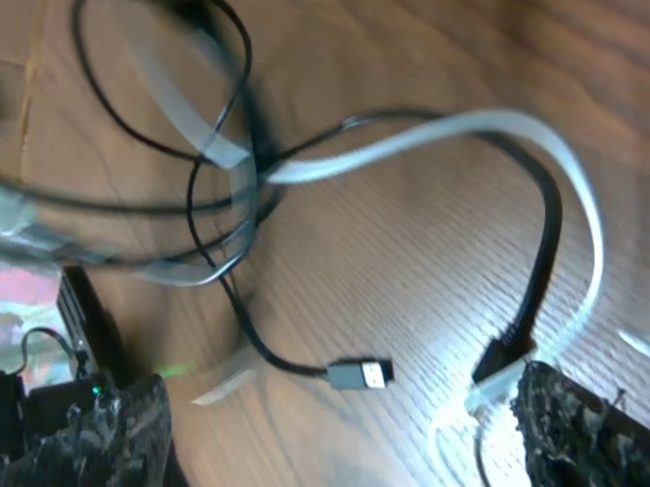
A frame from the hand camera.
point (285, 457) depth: 0.310 meters
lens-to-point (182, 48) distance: 0.405 meters
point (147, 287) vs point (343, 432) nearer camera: point (343, 432)
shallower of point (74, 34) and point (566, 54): point (566, 54)
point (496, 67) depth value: 0.202 meters
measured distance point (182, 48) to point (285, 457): 0.336 meters
